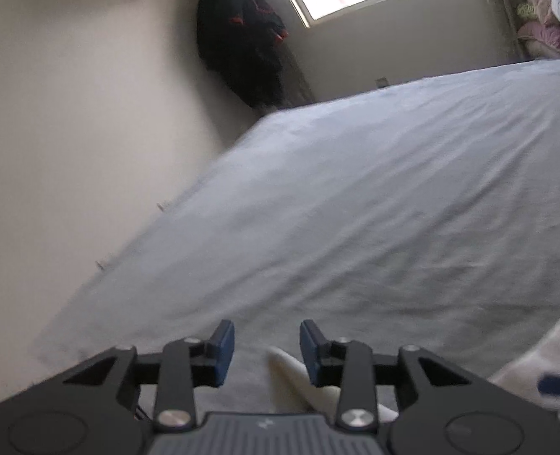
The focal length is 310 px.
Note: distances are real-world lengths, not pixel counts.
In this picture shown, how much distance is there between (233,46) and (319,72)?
0.697 meters

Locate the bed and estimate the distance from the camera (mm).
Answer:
(394, 191), 493 mm

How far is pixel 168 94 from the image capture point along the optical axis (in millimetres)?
1724

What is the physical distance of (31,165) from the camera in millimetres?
1032

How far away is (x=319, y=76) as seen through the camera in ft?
7.287

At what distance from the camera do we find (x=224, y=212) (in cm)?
74.8

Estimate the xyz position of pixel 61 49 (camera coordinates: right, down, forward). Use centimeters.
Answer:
(-109.6, -95.1, 111.8)

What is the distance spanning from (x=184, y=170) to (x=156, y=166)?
7.88 inches

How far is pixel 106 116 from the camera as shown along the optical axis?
4.480 feet

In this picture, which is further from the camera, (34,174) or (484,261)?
(34,174)

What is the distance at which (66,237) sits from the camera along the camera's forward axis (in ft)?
3.809

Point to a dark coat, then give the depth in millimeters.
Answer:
(243, 41), 1851 millimeters

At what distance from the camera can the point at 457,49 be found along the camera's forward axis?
1603mm

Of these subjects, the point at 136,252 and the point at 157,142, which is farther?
the point at 157,142

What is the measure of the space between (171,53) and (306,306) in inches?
78.74

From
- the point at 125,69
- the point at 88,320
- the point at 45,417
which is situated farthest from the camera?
the point at 125,69

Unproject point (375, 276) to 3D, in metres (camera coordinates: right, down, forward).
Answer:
(0.114, 0.056, 0.357)

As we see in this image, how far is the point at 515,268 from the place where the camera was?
0.860ft

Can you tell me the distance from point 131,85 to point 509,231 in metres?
1.824
